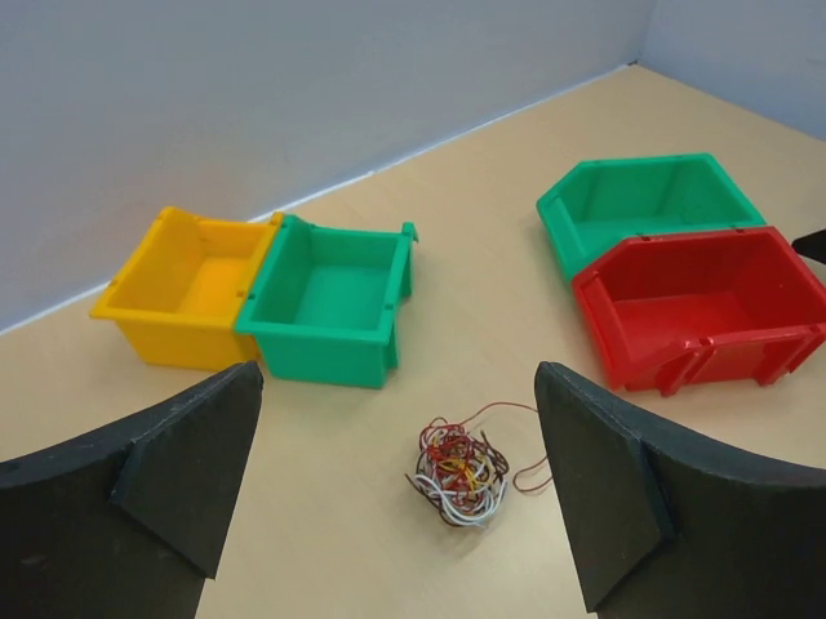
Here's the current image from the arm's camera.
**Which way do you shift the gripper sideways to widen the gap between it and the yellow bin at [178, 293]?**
Right.

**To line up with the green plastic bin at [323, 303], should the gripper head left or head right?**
Left.

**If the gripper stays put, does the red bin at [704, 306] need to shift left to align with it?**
Yes.

